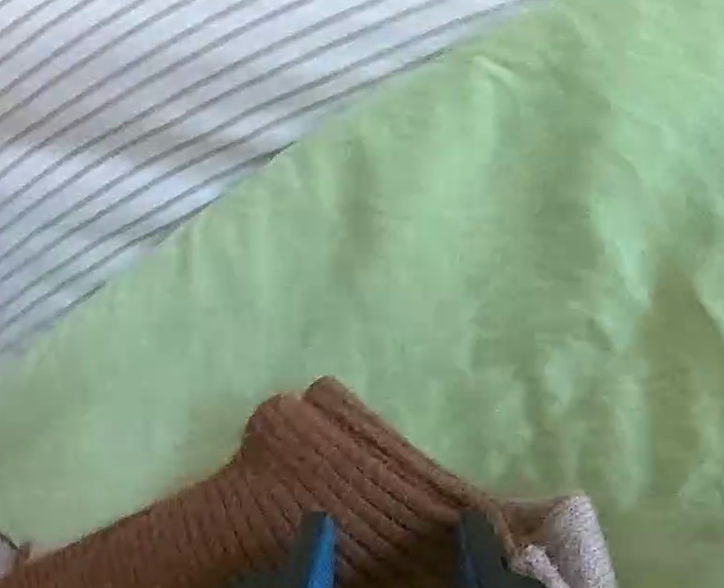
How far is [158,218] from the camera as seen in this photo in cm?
23.8

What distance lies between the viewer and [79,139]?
0.212 metres

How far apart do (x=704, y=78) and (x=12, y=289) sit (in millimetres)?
300

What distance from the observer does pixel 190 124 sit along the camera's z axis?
0.716 feet

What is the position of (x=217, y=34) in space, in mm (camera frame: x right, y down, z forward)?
(-56, -101, 203)

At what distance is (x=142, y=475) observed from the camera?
0.206m

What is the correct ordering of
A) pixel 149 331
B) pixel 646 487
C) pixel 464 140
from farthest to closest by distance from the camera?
pixel 149 331
pixel 464 140
pixel 646 487

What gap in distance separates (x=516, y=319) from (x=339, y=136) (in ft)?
0.350

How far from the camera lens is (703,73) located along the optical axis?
16.7 cm

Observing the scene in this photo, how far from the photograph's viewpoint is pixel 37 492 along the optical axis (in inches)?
8.95

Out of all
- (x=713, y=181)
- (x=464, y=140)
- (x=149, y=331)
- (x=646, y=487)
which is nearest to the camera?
(x=646, y=487)

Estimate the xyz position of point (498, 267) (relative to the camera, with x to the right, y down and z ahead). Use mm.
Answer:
(41, -9, 172)

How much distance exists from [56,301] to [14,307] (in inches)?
0.94

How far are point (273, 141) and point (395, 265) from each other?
3.10 inches

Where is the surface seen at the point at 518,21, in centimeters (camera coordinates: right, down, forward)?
(6.0, -11.2, 21.0)

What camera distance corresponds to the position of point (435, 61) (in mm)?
215

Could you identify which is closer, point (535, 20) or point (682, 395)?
point (682, 395)

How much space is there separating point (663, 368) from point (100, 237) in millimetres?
222

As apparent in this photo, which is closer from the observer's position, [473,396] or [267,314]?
[473,396]

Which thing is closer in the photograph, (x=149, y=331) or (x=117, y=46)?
(x=117, y=46)

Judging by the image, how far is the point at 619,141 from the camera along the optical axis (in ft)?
0.549

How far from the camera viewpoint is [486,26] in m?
0.211

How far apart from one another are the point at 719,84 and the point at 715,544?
0.151m
